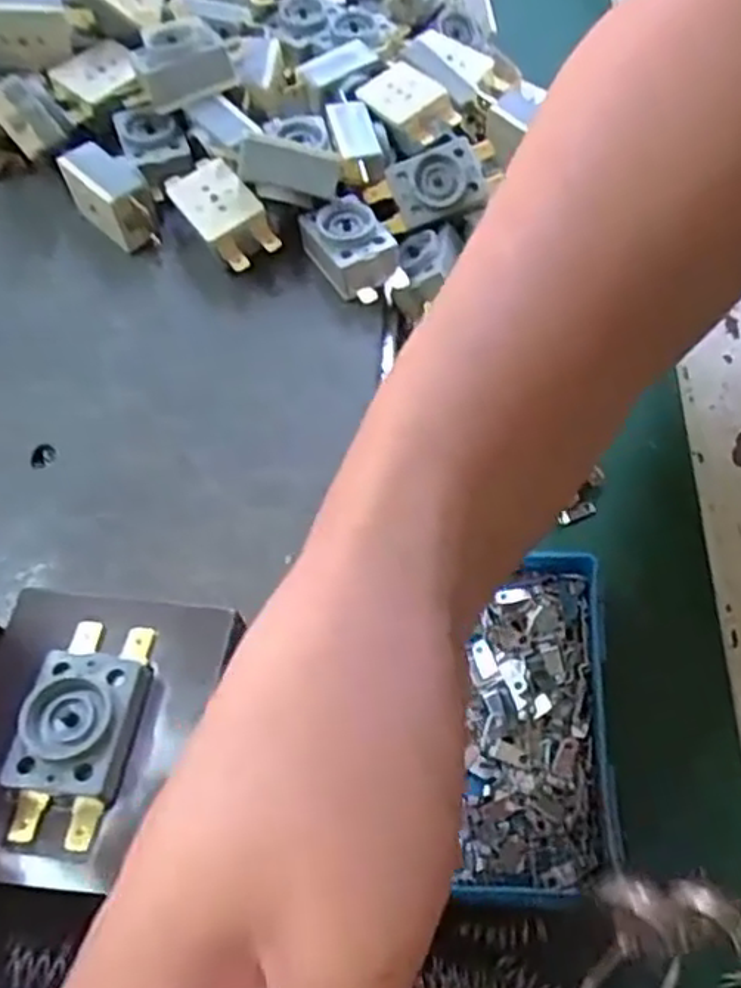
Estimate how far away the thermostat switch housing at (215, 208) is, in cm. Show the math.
Endpoints: (198, 162), (274, 252)
Actual size ≈ 4.8 cm
Size in the image = √((274 − 198)² + (252 − 162)²) = 118 px
Focal length ≈ 840 px
Distance from the camera = focal length × actual size ÷ size in the image = 840 × 4.8 ÷ 118 = 34.2 cm
